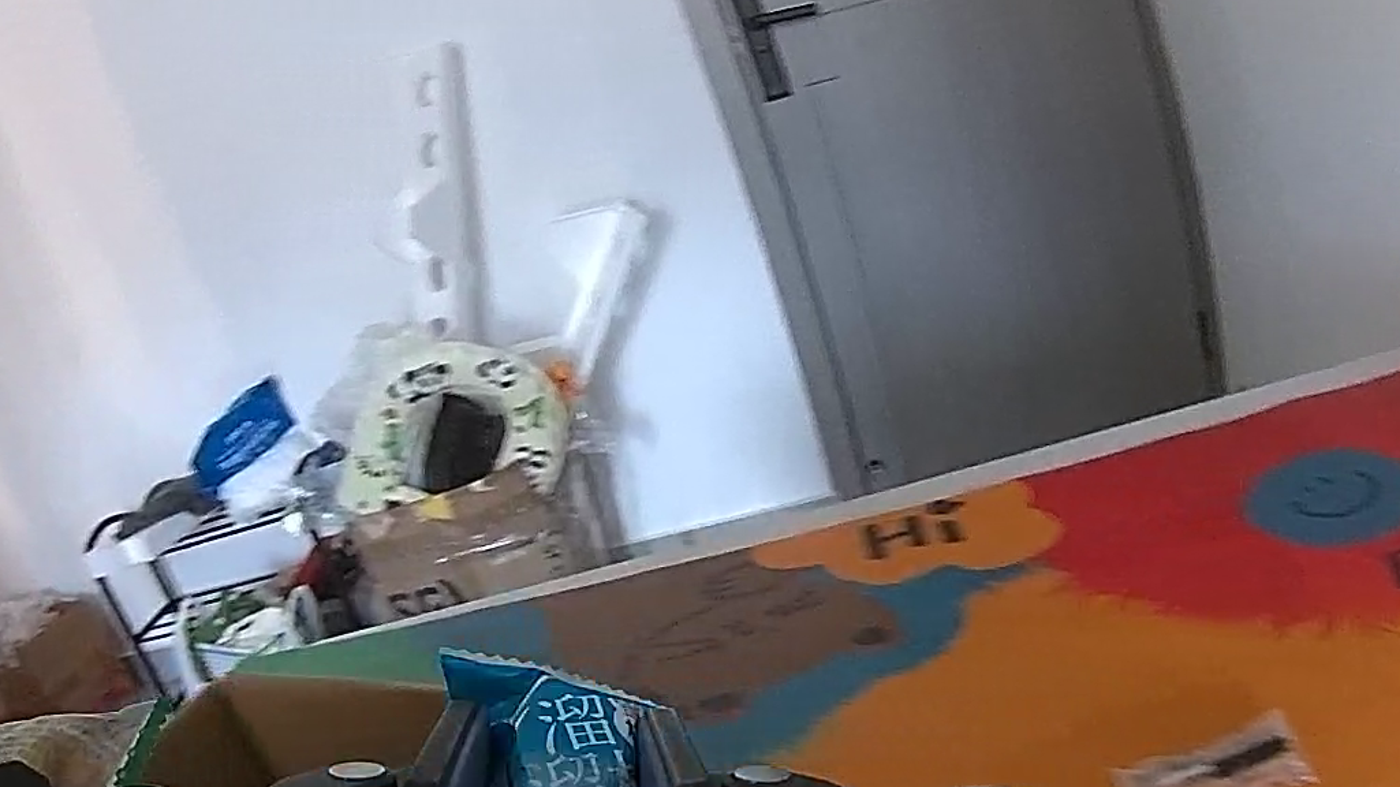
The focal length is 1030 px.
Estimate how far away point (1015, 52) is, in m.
1.585
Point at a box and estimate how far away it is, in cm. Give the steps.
Pixel: (473, 541)
Edge pixels: (363, 574), (567, 511)
Size in the image = √((567 − 363)² + (574 − 511)²) = 214 px
Real size ≈ 39.4 cm
Distance from the camera = focal length × real size / size in the image = 1030 × 39.4 / 214 = 189.6 cm
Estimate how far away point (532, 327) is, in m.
1.914
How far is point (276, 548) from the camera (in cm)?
207.0
